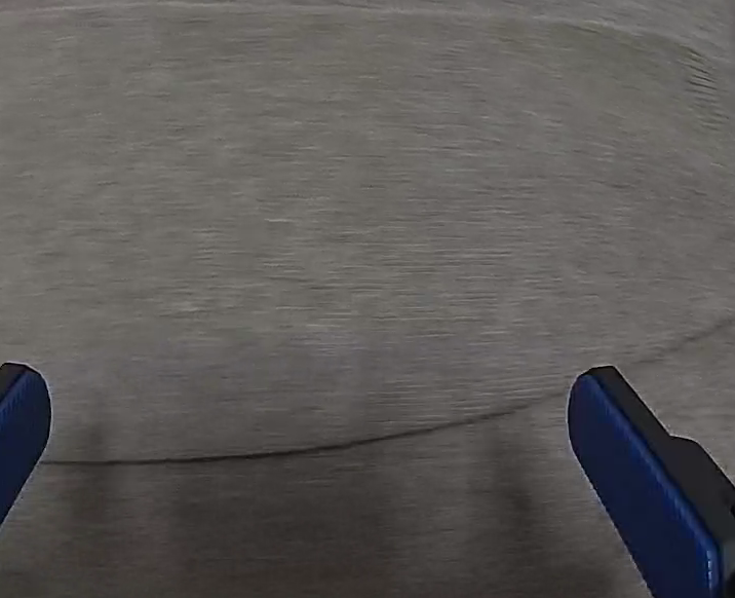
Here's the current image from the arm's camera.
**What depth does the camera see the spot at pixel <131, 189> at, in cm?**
16.6

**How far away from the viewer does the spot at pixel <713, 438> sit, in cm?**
17.5

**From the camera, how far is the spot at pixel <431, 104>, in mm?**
184

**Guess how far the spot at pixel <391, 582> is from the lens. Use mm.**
158

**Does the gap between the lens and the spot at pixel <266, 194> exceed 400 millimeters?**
Nope

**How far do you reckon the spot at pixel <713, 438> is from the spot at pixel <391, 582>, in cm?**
10.6

